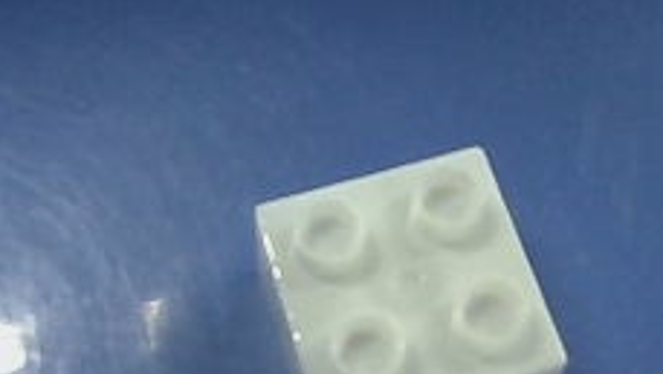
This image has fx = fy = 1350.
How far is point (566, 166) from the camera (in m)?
0.20
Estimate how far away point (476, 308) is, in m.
0.17
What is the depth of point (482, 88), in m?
0.21
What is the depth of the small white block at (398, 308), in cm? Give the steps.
True size ≈ 3.2 cm
Endpoints: (293, 341), (531, 268)
Size in pixels = sqrt((531 - 293)^2 + (341 - 268)^2) = 249 px
Depth = focal length * true size / size in pixels = 1350 * 3.2 / 249 = 17.3 cm
